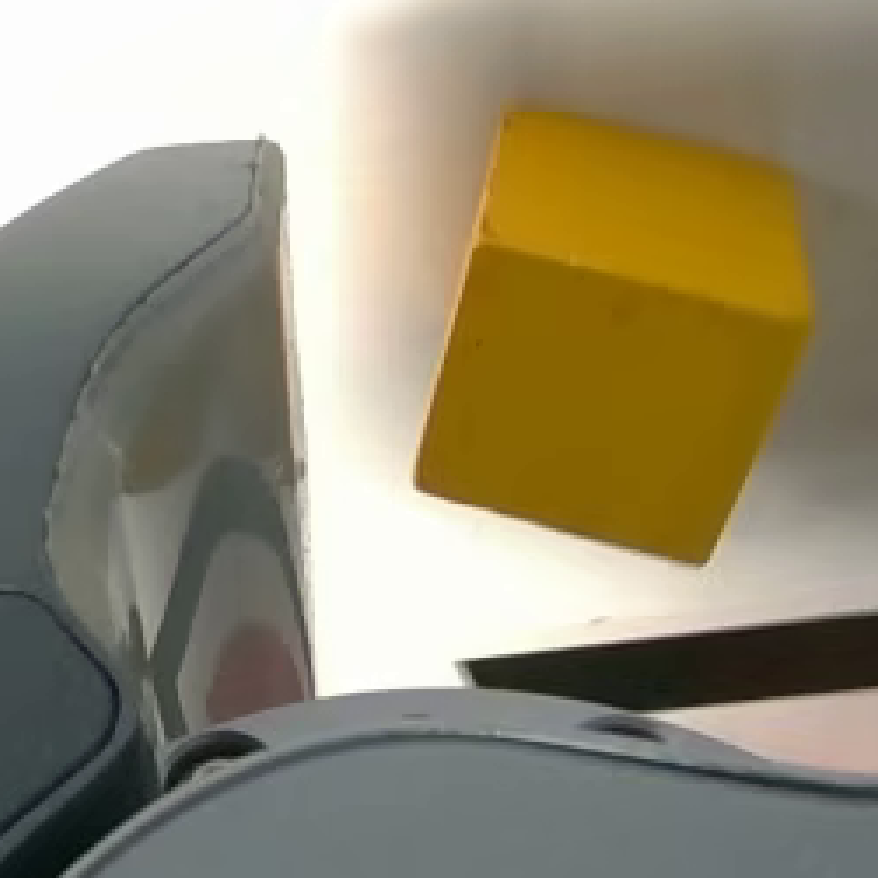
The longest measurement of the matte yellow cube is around 56 millimetres.
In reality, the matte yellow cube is 40 millimetres wide.
